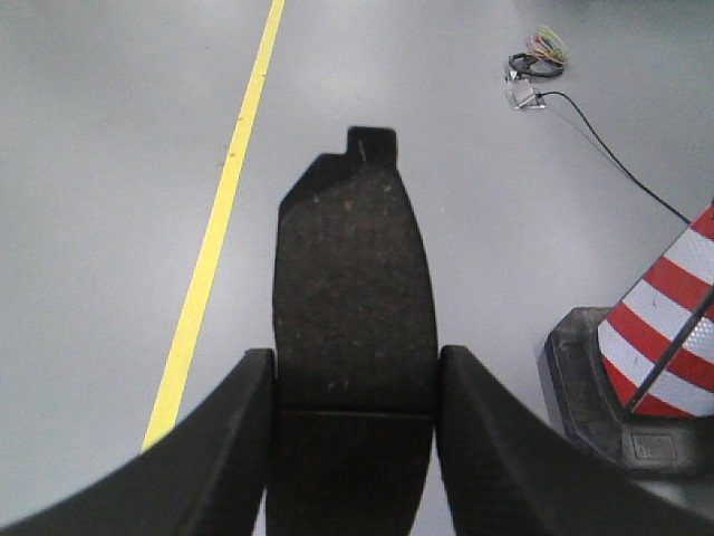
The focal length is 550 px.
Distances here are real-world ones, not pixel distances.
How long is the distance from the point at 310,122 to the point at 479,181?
1.958 feet

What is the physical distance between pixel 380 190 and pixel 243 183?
1.486m

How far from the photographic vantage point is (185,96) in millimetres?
1961

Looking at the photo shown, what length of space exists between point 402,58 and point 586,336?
56.67 inches

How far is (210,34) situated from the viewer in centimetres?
179.1

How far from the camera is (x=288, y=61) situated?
2224 millimetres

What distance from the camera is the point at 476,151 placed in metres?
1.938

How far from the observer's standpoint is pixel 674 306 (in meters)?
1.069

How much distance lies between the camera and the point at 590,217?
1.750m

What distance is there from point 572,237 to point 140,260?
1222 mm

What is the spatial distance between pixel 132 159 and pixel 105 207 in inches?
5.91

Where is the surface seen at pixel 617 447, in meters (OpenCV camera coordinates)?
(0.572, 0.434, 1.223)

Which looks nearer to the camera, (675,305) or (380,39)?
(675,305)

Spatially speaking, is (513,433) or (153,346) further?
(153,346)

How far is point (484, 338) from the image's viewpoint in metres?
1.256

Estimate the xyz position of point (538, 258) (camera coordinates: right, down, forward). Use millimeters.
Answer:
(518, 25, 1581)

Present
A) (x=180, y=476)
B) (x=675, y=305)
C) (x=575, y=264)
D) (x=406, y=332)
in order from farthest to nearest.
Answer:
1. (x=575, y=264)
2. (x=675, y=305)
3. (x=406, y=332)
4. (x=180, y=476)

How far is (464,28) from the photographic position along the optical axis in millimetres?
2559

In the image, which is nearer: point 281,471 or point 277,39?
point 281,471

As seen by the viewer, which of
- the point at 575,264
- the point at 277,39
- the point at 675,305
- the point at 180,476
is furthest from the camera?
the point at 277,39

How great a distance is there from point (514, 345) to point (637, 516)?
1284 mm

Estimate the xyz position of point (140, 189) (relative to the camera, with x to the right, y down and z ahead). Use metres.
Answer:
(-0.601, -0.168, 1.538)

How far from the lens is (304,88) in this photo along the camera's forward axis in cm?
210.8
